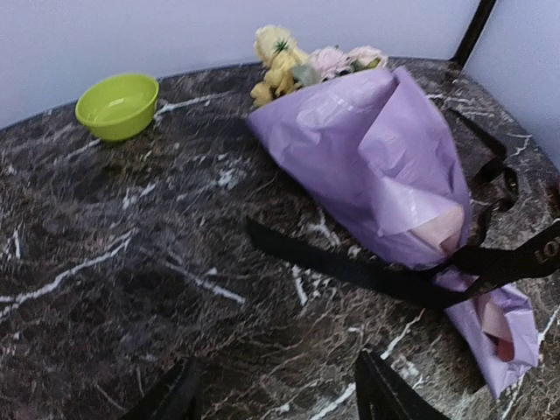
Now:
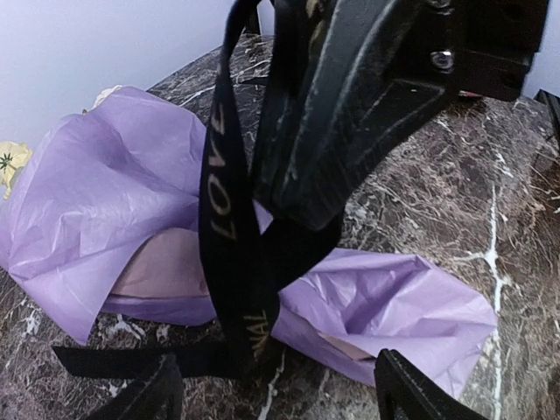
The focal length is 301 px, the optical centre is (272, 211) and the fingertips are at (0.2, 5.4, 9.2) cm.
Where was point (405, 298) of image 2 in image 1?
[513, 316]
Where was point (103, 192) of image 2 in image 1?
[425, 154]
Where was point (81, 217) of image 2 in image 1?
[411, 159]
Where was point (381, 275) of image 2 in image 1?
[503, 297]
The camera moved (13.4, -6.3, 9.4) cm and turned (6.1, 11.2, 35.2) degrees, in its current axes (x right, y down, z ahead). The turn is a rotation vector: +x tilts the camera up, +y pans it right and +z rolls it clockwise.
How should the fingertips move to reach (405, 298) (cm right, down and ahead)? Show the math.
In image 1: (513, 316)
Lens distortion: too large to triangulate
Depth ~ 15.4 cm
Right of the camera ~ 7.5 cm
Down from the camera ~ 5.0 cm
From the fingertips = (right, down, depth) - fingertips = (7.5, 5.0, 15.4) - (0.2, 5.4, 9.2) = (7.3, -0.4, 6.2) cm
Between the fingers? no
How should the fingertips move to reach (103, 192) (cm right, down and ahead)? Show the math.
In image 1: (425, 154)
Lens distortion: too large to triangulate
Depth ~ 15.1 cm
Right of the camera ~ -9.5 cm
Down from the camera ~ -1.1 cm
From the fingertips = (right, down, depth) - fingertips = (-9.5, -1.1, 15.1) - (0.2, 5.4, 9.2) = (-9.7, -6.5, 5.9) cm
Between the fingers? no
